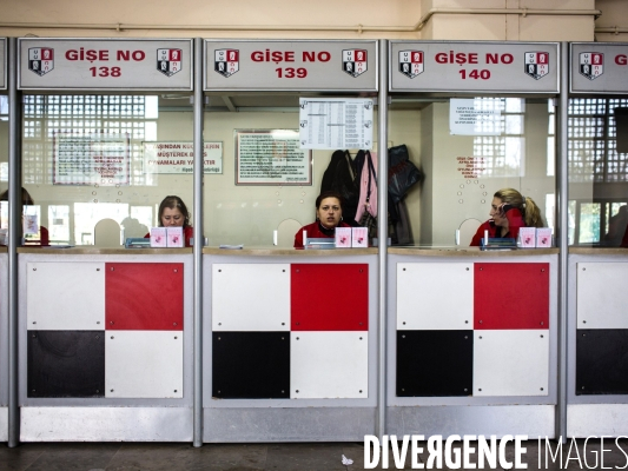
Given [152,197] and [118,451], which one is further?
[152,197]

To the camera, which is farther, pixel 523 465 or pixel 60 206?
pixel 60 206

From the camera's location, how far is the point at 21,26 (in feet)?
18.0

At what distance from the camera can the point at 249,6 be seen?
18.2ft

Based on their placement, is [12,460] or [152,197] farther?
[152,197]

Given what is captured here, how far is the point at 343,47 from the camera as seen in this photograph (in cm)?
348

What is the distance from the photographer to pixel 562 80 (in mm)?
3516

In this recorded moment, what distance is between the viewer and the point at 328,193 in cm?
404

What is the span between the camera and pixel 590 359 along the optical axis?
11.7ft

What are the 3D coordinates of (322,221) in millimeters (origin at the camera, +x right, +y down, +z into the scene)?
(54, -89, 3935)

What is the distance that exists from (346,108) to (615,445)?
254 centimetres

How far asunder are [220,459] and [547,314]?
6.74 feet

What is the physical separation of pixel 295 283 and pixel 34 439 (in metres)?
1.75

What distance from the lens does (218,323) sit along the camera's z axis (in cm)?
349

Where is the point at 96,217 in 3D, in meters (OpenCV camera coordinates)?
(-1.51, -0.13, 4.17)

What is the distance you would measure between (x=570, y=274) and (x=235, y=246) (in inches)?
78.9

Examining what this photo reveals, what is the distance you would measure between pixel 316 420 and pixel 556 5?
4.07 metres

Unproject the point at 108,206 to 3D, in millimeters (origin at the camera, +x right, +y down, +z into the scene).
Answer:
(-1418, -200, 4167)

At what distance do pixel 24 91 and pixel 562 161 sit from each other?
10.5ft

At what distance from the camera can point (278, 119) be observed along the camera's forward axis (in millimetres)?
4017

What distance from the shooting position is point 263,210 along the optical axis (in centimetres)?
460
